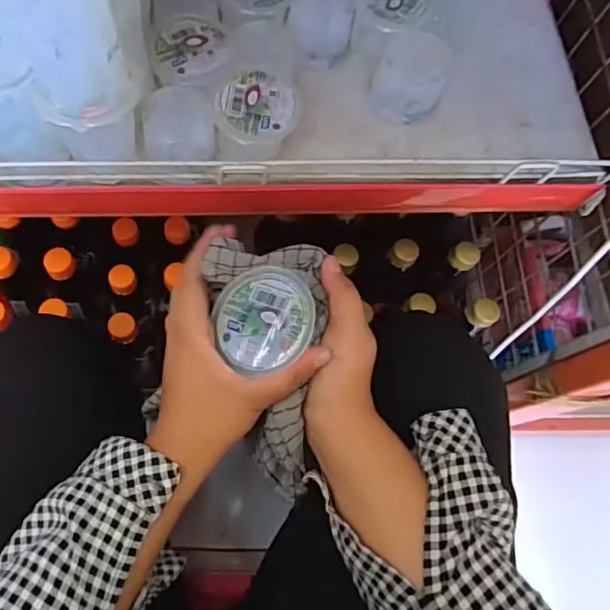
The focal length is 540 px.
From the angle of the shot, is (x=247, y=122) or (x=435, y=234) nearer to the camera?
(x=247, y=122)

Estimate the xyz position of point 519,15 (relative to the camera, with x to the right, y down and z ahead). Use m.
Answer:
(0.207, -0.288, 0.568)

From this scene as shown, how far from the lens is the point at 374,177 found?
464mm

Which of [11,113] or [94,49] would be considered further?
[11,113]

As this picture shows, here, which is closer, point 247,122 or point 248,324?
point 248,324

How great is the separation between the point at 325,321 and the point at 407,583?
161 millimetres

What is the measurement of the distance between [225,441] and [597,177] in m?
0.400

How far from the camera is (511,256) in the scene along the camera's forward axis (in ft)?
2.436

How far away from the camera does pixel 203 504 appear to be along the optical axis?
105.9 cm

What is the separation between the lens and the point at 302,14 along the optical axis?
1.570 ft

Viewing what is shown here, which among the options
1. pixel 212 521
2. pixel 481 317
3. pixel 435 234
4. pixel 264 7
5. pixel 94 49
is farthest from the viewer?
pixel 212 521

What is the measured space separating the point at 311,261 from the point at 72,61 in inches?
7.71

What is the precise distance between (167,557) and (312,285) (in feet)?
0.765

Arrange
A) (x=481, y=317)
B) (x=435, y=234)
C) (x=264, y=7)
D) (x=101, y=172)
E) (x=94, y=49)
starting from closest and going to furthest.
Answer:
1. (x=94, y=49)
2. (x=101, y=172)
3. (x=264, y=7)
4. (x=481, y=317)
5. (x=435, y=234)

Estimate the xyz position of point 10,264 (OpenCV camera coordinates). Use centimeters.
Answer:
(-31.8, -4.4, 54.5)

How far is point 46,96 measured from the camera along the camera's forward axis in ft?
1.110

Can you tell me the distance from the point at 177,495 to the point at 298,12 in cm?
41.3

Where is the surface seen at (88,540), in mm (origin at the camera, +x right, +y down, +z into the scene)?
(-130, 139, 308)

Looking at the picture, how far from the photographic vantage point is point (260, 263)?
1.183 ft

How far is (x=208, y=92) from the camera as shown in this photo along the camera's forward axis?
41.9 cm

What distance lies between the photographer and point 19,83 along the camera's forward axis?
13.16 inches

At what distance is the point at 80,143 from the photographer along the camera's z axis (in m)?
0.390

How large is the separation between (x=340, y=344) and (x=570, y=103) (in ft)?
1.170
